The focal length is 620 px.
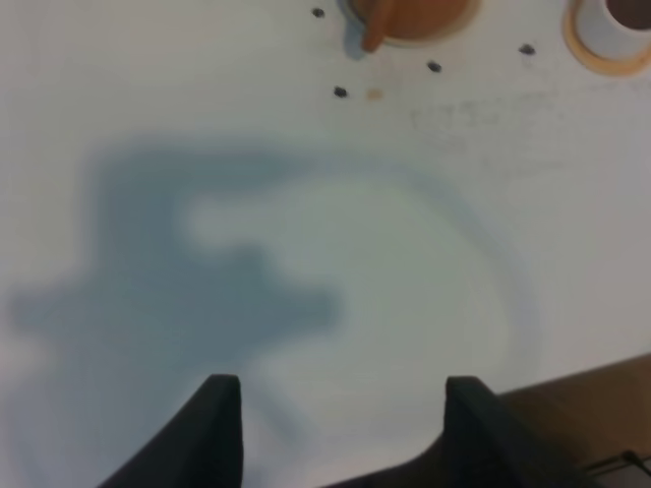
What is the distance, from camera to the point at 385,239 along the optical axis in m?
0.40

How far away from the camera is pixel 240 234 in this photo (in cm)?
39.0

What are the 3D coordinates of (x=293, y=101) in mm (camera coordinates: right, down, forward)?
(-20, -94, 417)

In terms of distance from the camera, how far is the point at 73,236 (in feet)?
1.25

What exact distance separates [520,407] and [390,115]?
0.21 meters

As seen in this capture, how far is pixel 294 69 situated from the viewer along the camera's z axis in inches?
16.70

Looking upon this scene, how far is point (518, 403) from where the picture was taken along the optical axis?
38.1 centimetres

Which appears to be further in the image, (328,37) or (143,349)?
(328,37)

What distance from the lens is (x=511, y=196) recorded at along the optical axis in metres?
0.42

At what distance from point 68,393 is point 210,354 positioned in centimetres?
8.2

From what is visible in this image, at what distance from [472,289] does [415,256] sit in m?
0.04

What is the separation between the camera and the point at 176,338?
37.1 centimetres

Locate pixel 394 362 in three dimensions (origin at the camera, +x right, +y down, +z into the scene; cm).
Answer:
(4.4, 7.5, 38.0)

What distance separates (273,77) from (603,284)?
257mm

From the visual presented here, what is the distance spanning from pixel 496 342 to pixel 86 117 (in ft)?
0.97

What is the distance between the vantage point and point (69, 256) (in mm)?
377

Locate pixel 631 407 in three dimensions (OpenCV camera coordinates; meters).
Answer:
(0.192, 0.104, 0.389)

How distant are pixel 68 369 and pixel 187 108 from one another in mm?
178

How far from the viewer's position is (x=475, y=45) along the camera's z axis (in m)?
0.45

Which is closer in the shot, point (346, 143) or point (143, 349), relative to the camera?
point (143, 349)
